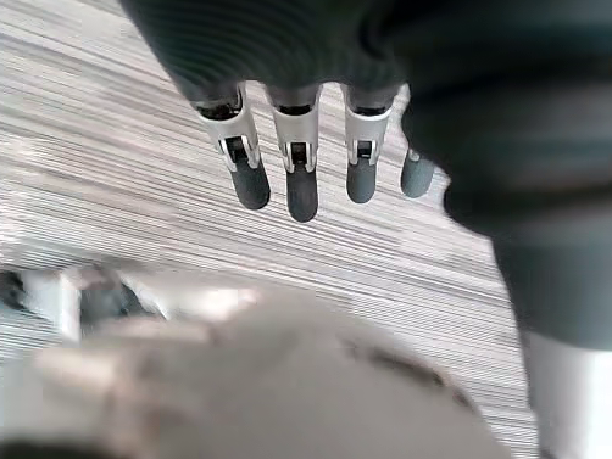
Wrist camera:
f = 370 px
Is it more than 43cm from the camera to the point at (202, 202)? -> yes
quick check: the point at (188, 138) or the point at (374, 437) closer to cam? -> the point at (374, 437)
Is the point at (270, 78) located more distant from the camera compared to the point at (472, 317)? -> no
